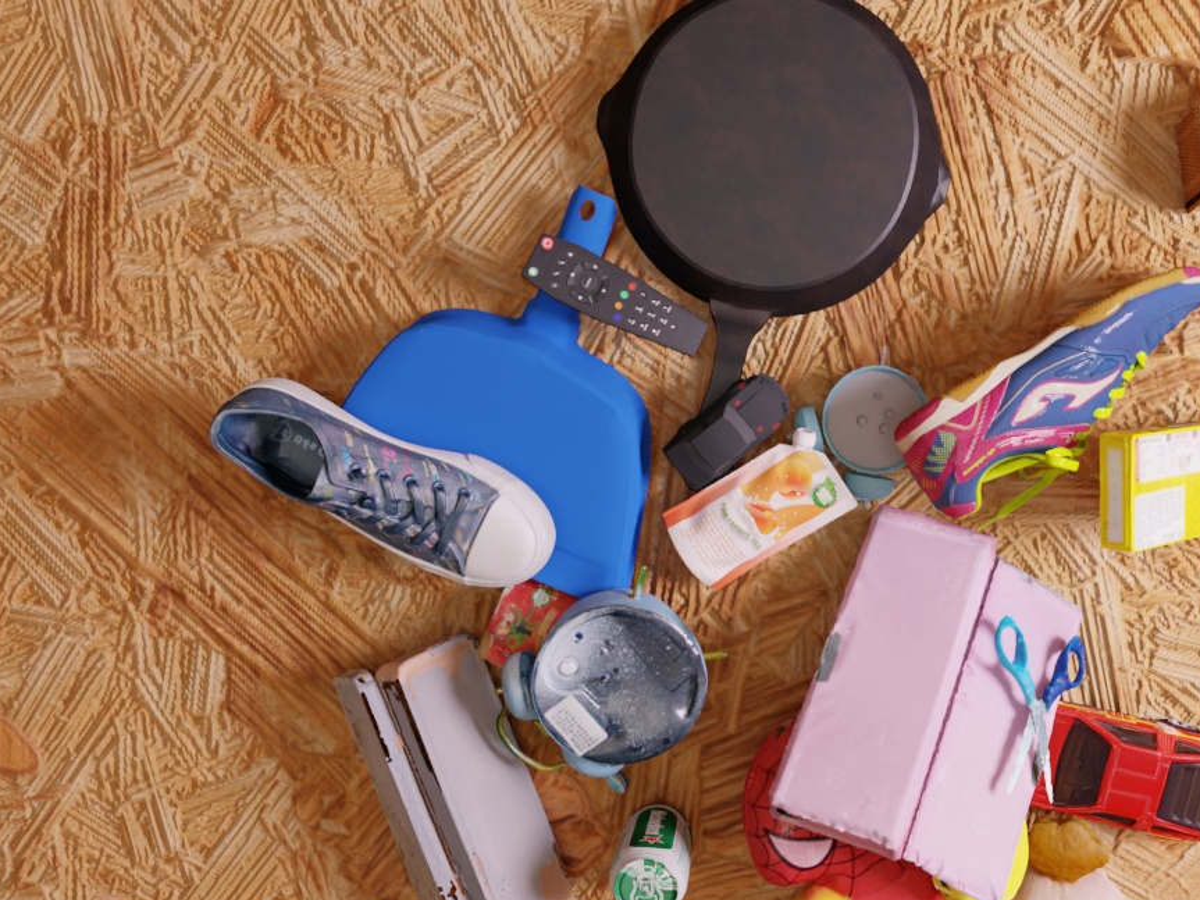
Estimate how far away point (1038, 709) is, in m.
0.854
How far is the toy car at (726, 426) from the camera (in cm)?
86.3
